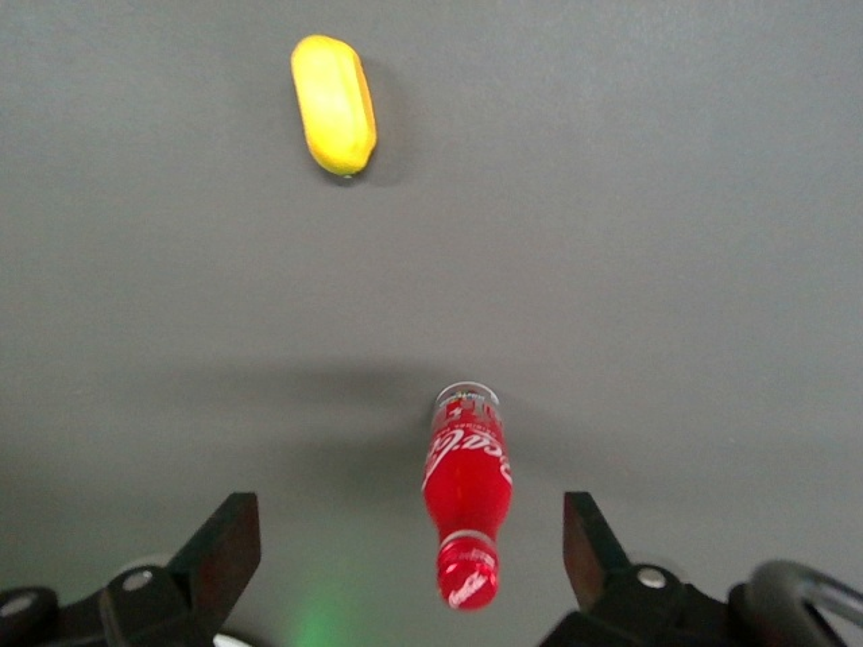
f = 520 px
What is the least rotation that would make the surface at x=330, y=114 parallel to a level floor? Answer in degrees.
3 degrees
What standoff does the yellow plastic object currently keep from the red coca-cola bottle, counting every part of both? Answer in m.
0.16m
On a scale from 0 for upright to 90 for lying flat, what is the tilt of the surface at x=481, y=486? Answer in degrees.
13 degrees
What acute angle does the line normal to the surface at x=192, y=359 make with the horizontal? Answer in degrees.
90 degrees
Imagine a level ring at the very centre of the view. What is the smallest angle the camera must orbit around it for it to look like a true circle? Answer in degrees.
14 degrees
